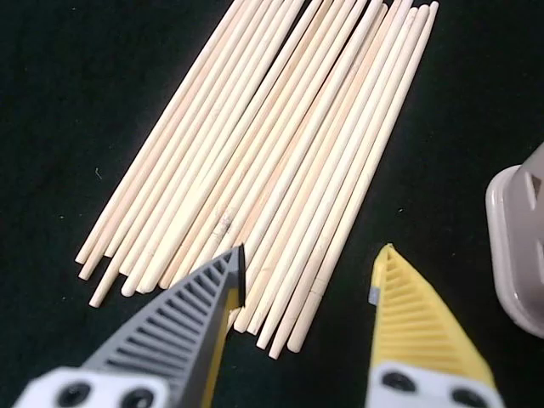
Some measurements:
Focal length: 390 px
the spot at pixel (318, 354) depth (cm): 15
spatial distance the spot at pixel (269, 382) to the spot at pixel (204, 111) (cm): 13
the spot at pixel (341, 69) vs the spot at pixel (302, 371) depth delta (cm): 5
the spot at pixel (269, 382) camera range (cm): 15
